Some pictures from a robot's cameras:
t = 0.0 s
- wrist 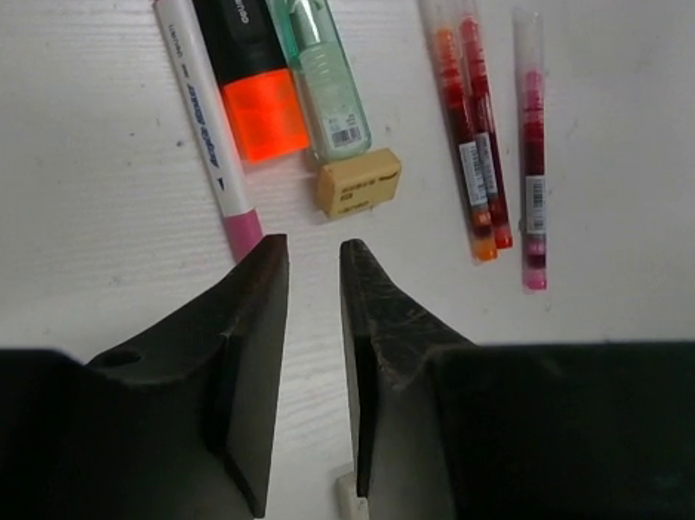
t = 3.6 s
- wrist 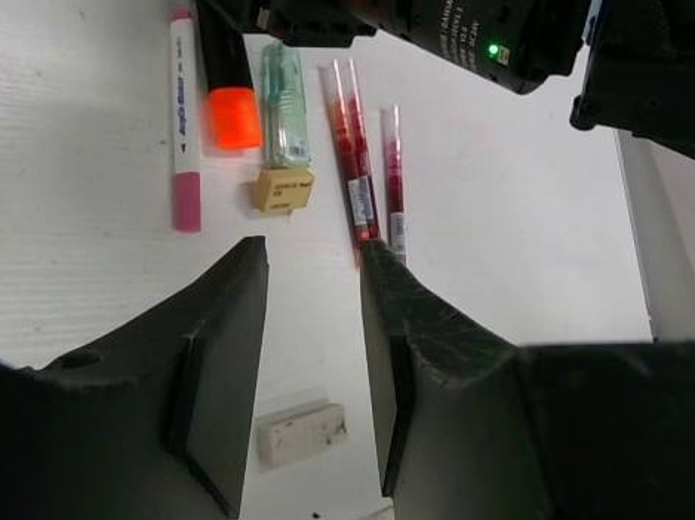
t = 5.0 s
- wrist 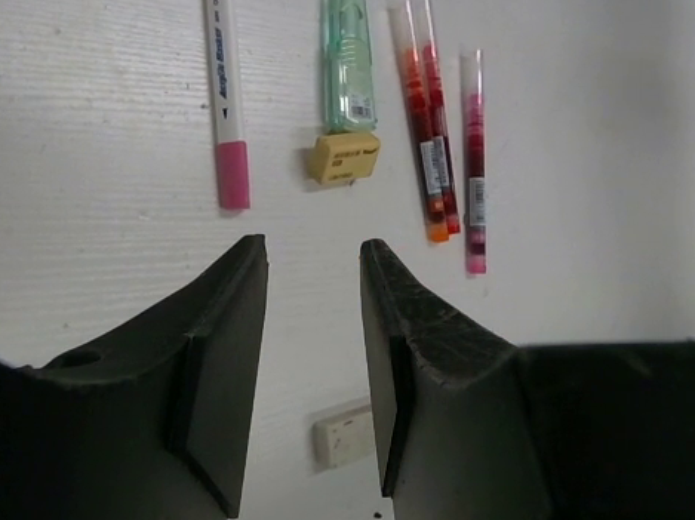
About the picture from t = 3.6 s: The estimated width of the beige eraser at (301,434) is 2.7 centimeters.
